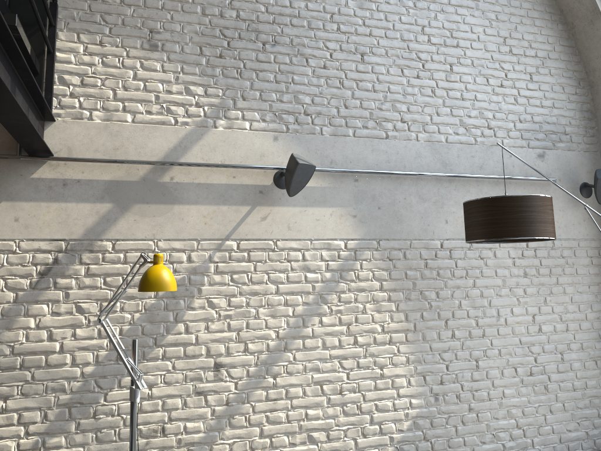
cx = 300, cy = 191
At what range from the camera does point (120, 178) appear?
135 inches

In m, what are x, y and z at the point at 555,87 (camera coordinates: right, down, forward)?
(2.31, -0.94, 4.70)

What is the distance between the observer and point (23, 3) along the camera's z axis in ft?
10.9

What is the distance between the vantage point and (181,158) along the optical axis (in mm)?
3580

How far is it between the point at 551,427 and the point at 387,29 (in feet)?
11.4

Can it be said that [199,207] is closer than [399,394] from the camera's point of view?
Yes

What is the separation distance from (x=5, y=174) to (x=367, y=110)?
2.57 m

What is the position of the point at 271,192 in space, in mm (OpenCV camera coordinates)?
(-209, 9, 3736)

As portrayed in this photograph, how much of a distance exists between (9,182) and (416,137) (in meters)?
2.93

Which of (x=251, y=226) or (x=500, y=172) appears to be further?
(x=500, y=172)

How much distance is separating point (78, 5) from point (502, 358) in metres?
4.08

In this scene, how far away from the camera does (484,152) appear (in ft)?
14.3

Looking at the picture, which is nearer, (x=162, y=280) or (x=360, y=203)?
(x=162, y=280)

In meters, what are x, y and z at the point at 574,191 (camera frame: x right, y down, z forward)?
(2.41, 0.00, 4.58)

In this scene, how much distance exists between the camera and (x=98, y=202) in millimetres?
3375

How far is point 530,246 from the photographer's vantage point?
171 inches

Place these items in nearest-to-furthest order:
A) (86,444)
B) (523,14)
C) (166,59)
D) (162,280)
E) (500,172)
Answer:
(162,280) → (86,444) → (166,59) → (500,172) → (523,14)

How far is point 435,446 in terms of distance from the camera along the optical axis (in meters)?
3.82

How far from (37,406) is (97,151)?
1590mm

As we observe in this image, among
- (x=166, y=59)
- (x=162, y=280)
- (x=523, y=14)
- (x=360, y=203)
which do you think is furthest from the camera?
(x=523, y=14)

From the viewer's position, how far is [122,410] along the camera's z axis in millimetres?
3230

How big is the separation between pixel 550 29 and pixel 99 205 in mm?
4188

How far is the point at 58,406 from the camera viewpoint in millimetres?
3137
